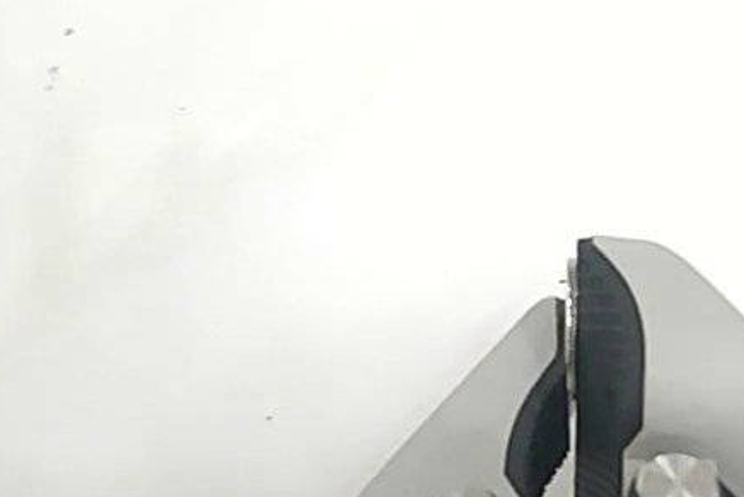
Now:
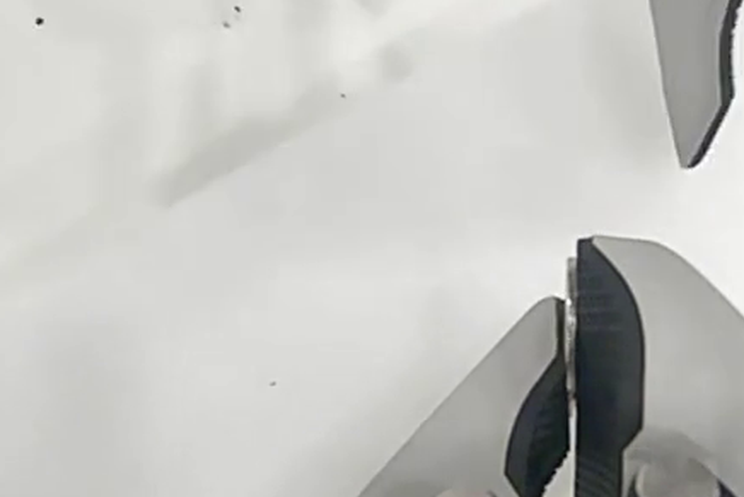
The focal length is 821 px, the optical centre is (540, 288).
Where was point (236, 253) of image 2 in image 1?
[132, 279]
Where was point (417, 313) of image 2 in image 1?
[320, 271]
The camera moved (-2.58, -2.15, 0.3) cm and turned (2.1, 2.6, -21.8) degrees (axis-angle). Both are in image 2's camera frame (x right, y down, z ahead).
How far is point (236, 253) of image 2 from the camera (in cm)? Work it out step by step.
In image 1: (132, 279)
Lens distortion: too large to triangulate
Depth ≈ 15.7 cm
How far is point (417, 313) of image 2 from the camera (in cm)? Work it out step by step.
In image 1: (320, 271)
Lens distortion: small
Corrected for the turn = (320, 271) rotated by (-2.1, -2.6, 21.8) degrees = (298, 212)
Parallax in x = 298 − 417 = -119 px
Pixels from centre = 298 − 540 = -242 px
Depth = (focal length × move right − pixels from centre × move ahead) / parallax = (821 × (-2.58) − (-242) × 0.3) / (-119) = (-2118.18 − (-72.6)) / (-119) = -2045.58 / (-119) = 17.2 cm
